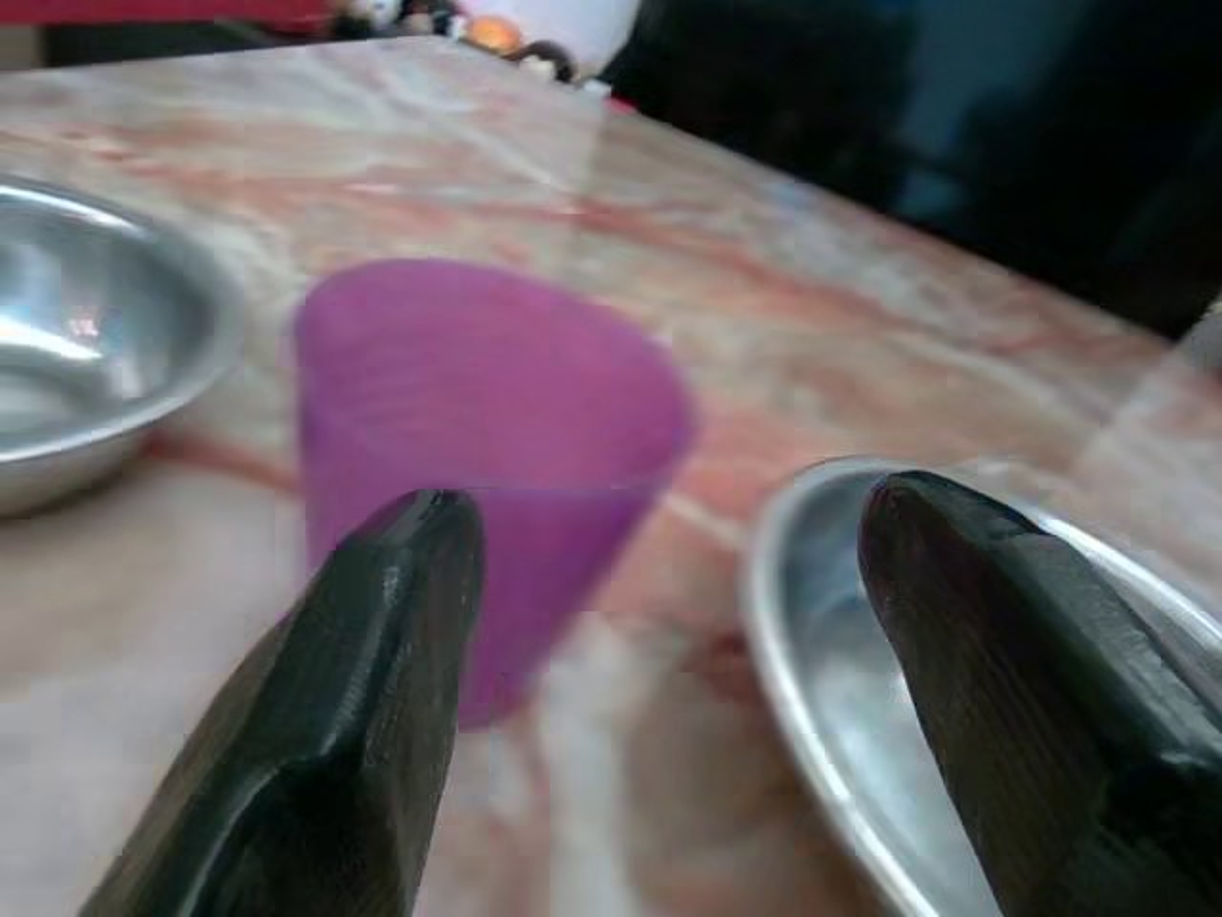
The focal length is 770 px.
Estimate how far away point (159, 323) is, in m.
0.200
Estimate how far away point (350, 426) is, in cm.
11.6
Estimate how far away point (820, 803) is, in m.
0.139
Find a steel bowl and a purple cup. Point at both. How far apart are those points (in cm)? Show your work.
Steel bowl: pixel (121, 319), depth ≈ 20.2 cm
Purple cup: pixel (569, 383), depth ≈ 16.3 cm
Difference across the image ≈ 12.3 cm
Depth difference = 20.2 - 16.3 = 3.9 cm
Distance = sqrt(difference across the image^2 + depth difference^2) = sqrt(12.3^2 + 3.9^2) = 12.9 cm
